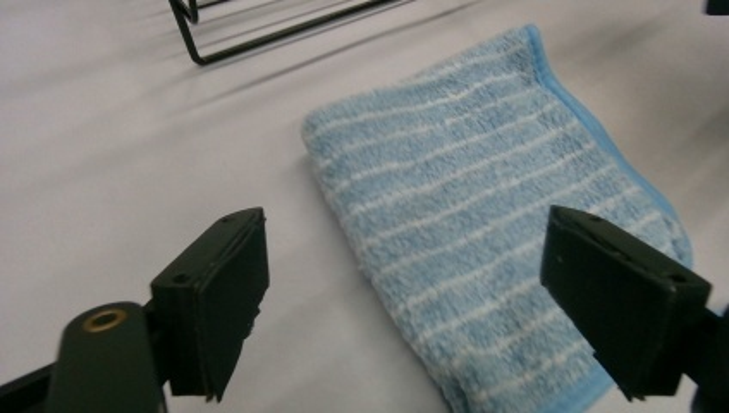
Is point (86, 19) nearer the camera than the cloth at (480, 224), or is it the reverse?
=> the cloth at (480, 224)
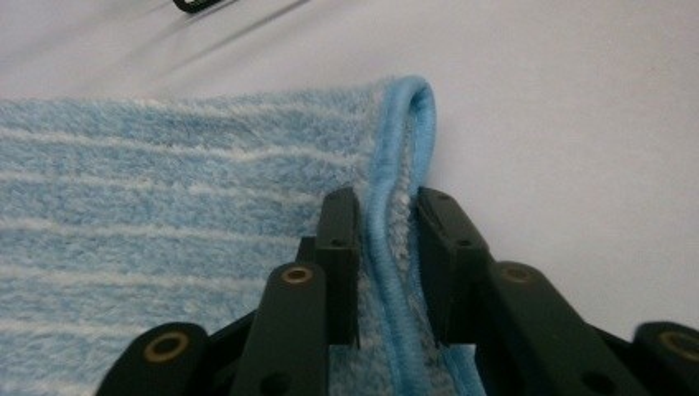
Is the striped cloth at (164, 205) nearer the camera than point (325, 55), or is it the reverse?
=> the striped cloth at (164, 205)
